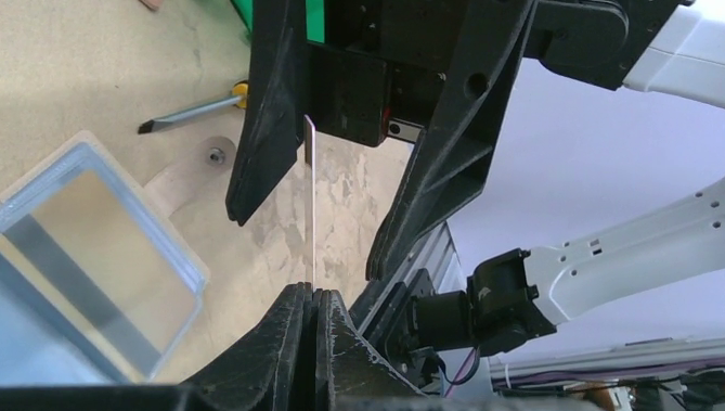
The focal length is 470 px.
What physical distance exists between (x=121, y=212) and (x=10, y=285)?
0.058 metres

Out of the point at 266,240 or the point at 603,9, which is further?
the point at 266,240

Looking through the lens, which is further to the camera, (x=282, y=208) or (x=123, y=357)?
(x=282, y=208)

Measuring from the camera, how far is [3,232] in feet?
0.540

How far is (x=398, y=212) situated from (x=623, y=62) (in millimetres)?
170

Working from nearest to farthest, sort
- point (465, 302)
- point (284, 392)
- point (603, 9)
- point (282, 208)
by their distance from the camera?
point (284, 392) < point (603, 9) < point (282, 208) < point (465, 302)

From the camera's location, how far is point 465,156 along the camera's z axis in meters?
0.202

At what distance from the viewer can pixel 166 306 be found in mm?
222

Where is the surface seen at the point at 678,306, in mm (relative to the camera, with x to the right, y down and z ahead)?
(485, 155, 729)

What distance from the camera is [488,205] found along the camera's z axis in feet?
2.536

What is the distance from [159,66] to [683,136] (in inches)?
26.01

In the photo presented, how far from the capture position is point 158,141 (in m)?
0.263

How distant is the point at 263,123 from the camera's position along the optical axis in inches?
7.75

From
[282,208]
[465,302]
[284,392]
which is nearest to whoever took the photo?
[284,392]

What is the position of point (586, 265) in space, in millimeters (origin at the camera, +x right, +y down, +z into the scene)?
(197, 53, 417)

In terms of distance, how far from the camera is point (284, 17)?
19.5cm

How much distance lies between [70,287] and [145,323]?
39 mm

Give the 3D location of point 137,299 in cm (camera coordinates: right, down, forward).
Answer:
(-10.4, 4.4, 20.8)

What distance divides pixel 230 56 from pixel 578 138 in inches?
20.95

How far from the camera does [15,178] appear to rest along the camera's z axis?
0.185 meters

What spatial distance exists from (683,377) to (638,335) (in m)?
0.090

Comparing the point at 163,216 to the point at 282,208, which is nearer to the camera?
the point at 163,216

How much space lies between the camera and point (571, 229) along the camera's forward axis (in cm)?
73.1
